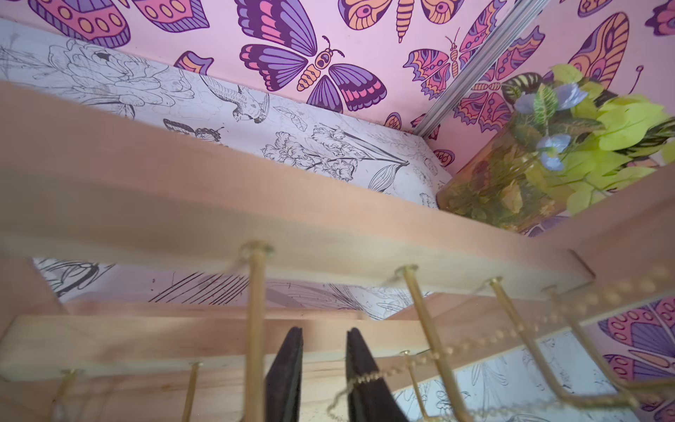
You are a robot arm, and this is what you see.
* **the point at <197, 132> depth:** 29.3 centimetres
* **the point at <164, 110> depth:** 28.8 centimetres
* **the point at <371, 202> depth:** 6.2 centimetres
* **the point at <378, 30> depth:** 45.6 centimetres
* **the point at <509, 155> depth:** 38.3 centimetres
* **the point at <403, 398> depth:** 22.2 centimetres
